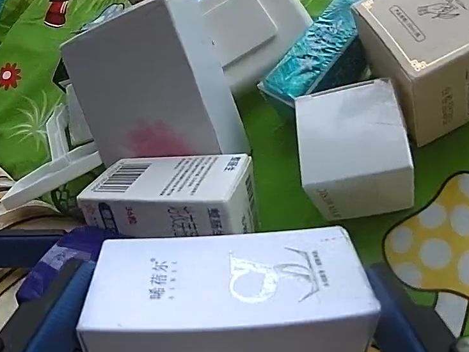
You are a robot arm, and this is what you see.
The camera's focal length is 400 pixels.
the small white cube box seen at (352,135)_width (centimeters) = 4
distance from the small white cube box seen at (352,135) to the beige box seen at (466,34) (centimeters) = 6
the beige box seen at (466,34) z distance from camera (centimeters) = 12
measured depth of the small white cube box seen at (352,135) (centimeters) = 14
